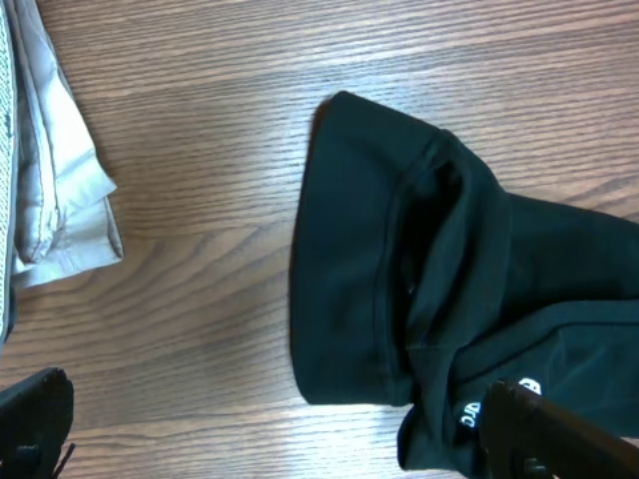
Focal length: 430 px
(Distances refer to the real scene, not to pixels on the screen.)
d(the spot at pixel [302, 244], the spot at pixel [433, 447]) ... 5.4 inches.
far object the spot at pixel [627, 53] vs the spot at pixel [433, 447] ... The spot at pixel [627, 53].
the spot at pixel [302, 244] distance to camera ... 10.8 inches.
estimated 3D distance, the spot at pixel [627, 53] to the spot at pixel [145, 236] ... 12.6 inches.
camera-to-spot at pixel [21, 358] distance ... 10.5 inches.
